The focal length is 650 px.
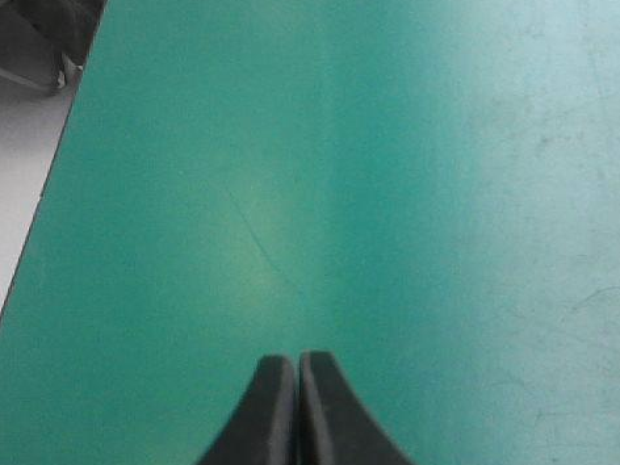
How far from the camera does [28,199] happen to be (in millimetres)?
1665

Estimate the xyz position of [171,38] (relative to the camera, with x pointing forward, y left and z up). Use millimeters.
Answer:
(440, 94, 132)

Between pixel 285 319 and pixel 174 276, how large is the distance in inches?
2.76

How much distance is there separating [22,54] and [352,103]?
1.760 m

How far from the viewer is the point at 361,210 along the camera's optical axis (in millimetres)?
345

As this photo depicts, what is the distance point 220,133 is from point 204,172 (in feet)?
0.094

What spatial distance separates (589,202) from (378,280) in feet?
0.350

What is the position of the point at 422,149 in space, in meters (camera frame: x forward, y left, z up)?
(0.356, -0.061, 0.045)

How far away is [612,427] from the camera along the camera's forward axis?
270mm

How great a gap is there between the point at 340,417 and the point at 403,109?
0.982ft

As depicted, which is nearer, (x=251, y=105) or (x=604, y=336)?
(x=604, y=336)

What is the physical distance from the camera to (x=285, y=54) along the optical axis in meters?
0.412

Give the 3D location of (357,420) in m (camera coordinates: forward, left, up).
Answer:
(0.091, -0.007, -0.026)

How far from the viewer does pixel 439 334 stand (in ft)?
0.999

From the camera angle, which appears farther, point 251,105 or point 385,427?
point 251,105

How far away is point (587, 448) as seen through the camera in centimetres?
26.8

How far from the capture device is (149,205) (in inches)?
14.89

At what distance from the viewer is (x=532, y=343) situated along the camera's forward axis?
0.293m

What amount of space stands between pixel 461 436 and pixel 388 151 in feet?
0.510

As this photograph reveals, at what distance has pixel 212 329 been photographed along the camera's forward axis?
1.086 feet

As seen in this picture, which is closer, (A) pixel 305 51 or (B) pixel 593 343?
(B) pixel 593 343
